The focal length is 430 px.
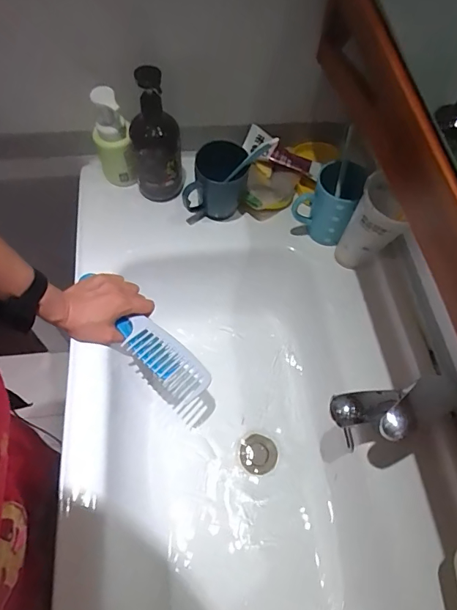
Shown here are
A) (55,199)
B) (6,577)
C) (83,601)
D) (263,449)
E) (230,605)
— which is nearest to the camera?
(6,577)

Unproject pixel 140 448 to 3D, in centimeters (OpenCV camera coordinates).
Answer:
(-13.5, 21.9, 65.8)

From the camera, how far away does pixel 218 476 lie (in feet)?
2.184

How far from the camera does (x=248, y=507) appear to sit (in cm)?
64.6

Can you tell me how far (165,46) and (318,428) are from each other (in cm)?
66.0

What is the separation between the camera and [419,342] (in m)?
0.633

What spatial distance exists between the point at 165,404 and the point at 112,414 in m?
0.088

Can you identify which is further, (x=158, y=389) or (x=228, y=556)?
(x=158, y=389)

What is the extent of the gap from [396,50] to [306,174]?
35.0cm

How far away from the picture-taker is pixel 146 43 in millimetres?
707

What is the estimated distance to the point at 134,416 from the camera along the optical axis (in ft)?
2.189

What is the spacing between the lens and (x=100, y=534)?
50.4 cm

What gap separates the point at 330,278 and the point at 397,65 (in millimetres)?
369

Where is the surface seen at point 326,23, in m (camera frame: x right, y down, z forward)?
(0.125, -0.358, 0.548)

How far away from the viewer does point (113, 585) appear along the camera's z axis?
56.5 cm

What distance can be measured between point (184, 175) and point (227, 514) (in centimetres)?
57.0

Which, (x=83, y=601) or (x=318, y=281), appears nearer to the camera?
(x=83, y=601)

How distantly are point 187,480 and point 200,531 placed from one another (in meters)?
0.073

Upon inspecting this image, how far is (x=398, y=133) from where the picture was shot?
43.4 cm

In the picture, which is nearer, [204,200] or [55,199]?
[204,200]

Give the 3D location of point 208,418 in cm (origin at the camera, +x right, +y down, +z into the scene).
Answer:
(-3.3, 18.6, 70.5)

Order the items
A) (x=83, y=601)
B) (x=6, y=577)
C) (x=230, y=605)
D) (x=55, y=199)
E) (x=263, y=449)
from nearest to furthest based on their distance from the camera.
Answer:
(x=6, y=577) → (x=83, y=601) → (x=230, y=605) → (x=263, y=449) → (x=55, y=199)

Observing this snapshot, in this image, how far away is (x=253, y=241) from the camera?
731 mm
